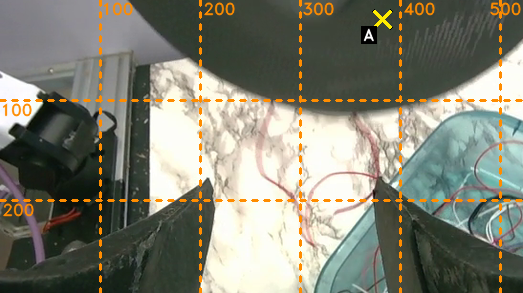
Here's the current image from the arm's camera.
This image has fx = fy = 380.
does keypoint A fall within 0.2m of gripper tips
yes
